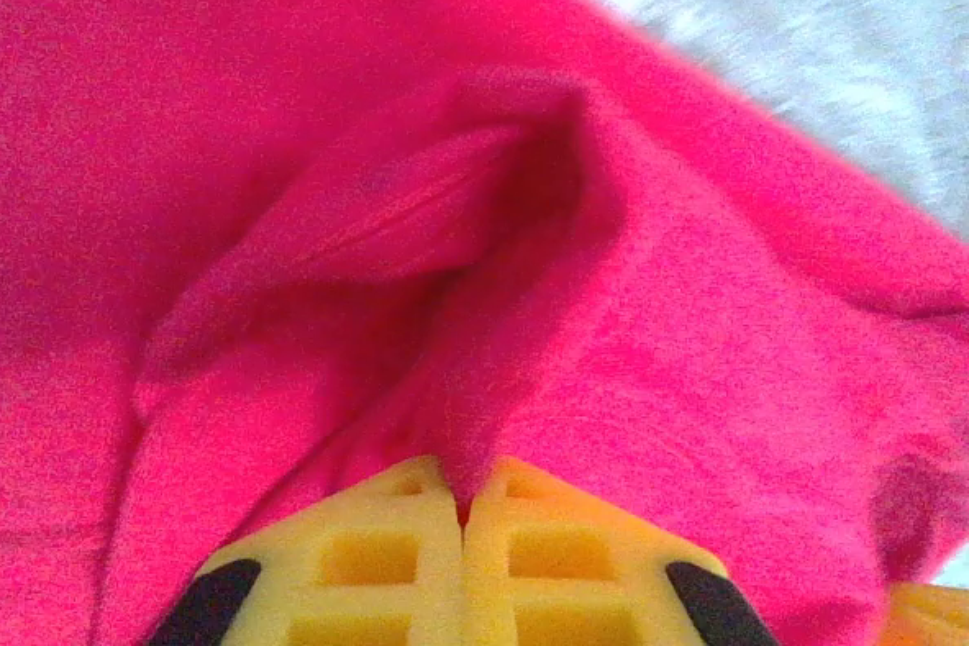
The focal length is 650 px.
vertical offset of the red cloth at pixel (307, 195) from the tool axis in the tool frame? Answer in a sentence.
The gripper-frame vertical offset from the gripper line to the red cloth comes out to 3.5 centimetres up.
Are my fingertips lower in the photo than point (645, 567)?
No.
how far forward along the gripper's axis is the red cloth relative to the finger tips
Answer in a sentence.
Counting only the direction the gripper points, the red cloth is ahead of the jaw tips by 3.0 centimetres.
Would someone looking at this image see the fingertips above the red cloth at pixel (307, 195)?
No.
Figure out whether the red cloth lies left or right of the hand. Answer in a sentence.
In the photo, the red cloth is found to the left of the gripper.
